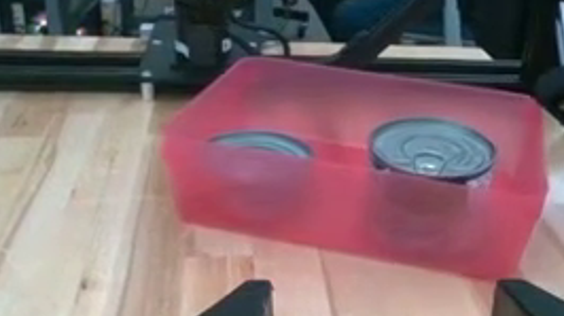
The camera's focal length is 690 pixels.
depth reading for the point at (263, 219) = 46.7 cm
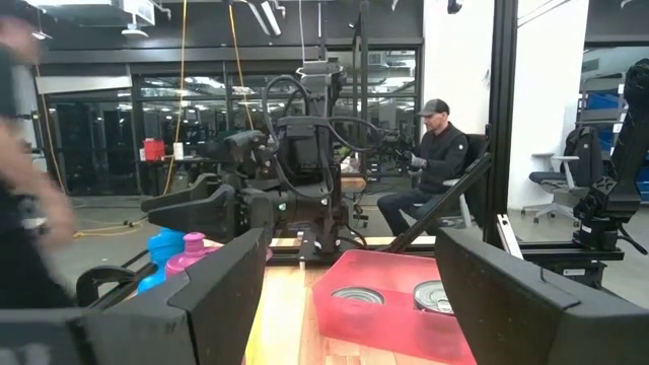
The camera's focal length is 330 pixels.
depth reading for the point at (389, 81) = 439.2 cm
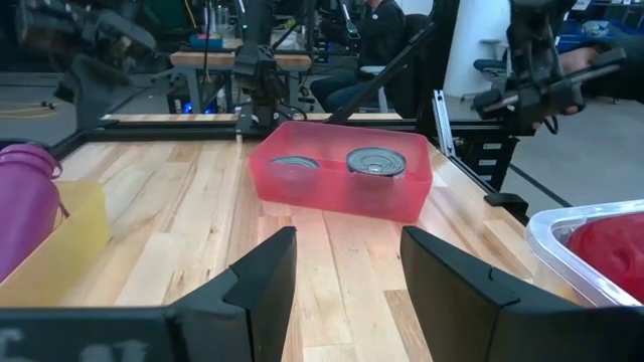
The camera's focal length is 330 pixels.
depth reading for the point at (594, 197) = 225.0 cm
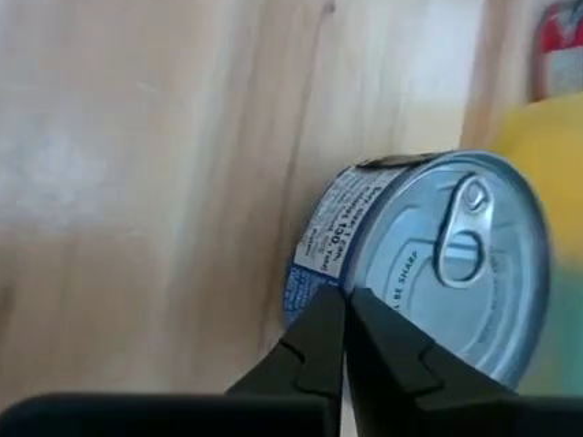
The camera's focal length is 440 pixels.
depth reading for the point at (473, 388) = 5.9 cm
